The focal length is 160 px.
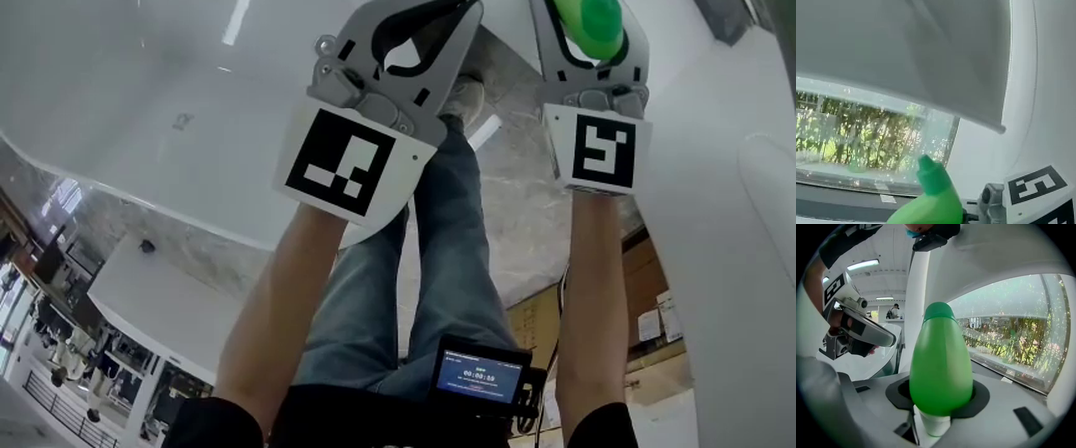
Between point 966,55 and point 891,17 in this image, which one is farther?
point 966,55

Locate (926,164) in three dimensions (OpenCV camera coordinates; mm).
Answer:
(-8, 54, 161)

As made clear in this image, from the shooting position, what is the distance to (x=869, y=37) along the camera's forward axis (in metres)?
0.232

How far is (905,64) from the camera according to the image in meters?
0.262

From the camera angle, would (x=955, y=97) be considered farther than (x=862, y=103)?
No

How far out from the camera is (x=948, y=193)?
14.9 cm

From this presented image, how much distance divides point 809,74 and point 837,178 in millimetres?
367

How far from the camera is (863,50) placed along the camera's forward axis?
22.7cm

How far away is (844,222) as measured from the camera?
274mm

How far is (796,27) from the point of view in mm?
172

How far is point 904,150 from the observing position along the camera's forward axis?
579mm

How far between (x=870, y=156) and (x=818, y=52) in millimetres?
422

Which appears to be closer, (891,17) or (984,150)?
(891,17)

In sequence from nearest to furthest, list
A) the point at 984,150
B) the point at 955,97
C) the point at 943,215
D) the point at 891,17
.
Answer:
the point at 943,215 < the point at 891,17 < the point at 955,97 < the point at 984,150

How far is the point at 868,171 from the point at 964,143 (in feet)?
1.158

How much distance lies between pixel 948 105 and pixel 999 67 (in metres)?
0.177

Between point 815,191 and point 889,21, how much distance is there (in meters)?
0.424

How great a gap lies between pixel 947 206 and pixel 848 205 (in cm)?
30.0

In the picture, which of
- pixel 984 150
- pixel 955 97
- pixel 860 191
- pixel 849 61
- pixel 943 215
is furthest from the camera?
pixel 984 150

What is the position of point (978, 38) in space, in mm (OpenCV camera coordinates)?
(98, -157, 358)

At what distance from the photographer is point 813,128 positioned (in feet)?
1.371

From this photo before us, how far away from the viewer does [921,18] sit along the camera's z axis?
0.286 m

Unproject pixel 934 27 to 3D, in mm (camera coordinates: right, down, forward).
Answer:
(5, -156, 298)
